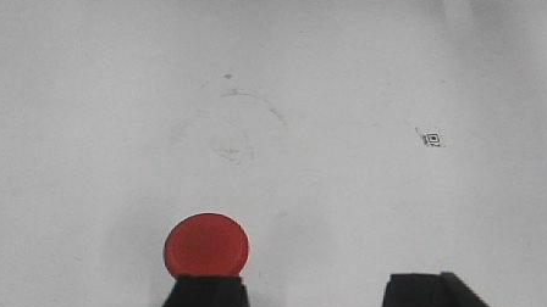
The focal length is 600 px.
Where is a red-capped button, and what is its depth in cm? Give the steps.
Location: (208, 244)
Edge pixels: (165, 244), (248, 244)
Apparent span = 248 - 165 = 83 px
Real span ~ 3.7 cm
Depth = focal length * real span / apparent span = 600 * 3.7 / 83 = 26.7 cm
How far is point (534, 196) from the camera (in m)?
0.415
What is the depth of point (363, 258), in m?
0.368
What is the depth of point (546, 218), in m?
0.404
